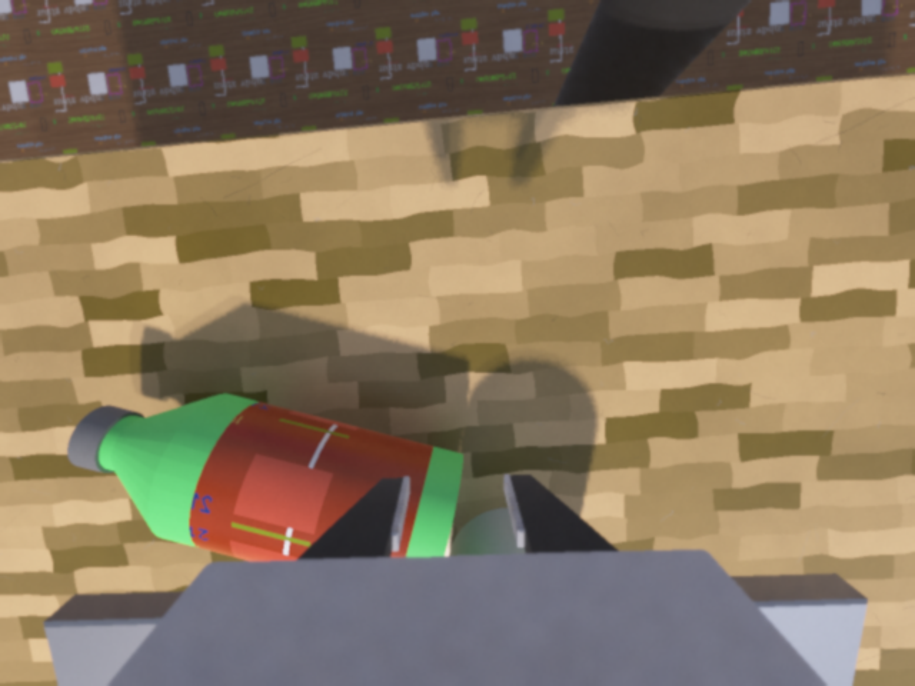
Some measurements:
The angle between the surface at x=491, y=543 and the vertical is 0 degrees.
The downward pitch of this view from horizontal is 83 degrees.
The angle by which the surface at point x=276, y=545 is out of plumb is 78 degrees.
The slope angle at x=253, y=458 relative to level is 42 degrees.
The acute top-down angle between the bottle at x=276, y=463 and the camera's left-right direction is 14 degrees.
